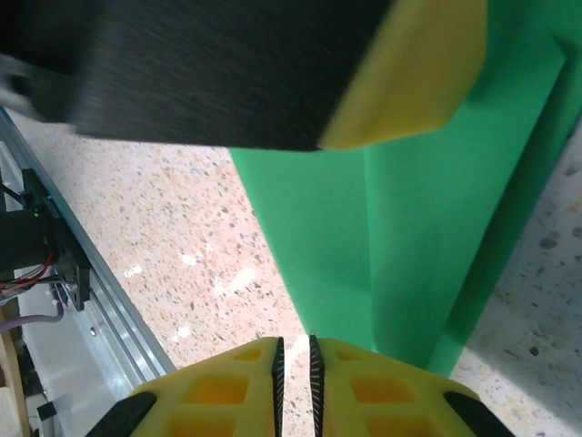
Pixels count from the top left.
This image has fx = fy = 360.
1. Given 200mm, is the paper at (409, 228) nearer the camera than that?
Yes.
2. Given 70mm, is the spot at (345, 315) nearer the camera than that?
No.
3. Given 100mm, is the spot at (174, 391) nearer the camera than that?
Yes.
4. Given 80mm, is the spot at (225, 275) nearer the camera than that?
No.
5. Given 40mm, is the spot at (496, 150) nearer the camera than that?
No.
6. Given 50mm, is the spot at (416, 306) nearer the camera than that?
No.
